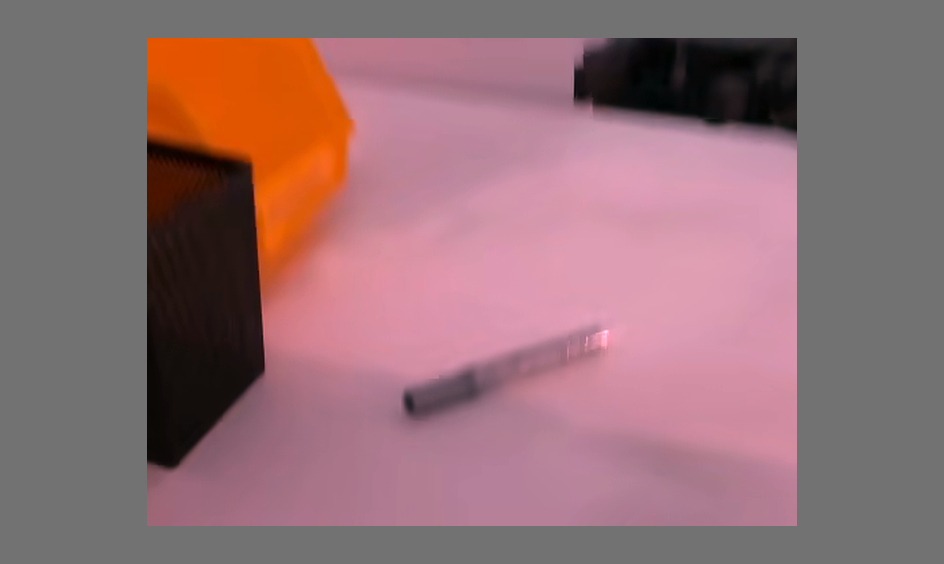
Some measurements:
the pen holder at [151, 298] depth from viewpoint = 28.6cm.
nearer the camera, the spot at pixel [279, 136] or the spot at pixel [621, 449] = The spot at pixel [621, 449].
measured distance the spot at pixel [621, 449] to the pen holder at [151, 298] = 20.8cm.
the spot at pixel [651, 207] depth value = 62.1cm.
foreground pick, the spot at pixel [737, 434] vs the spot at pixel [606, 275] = The spot at pixel [737, 434].
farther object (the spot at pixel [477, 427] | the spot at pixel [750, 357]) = The spot at pixel [750, 357].
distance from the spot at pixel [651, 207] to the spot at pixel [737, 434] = 26.6cm.
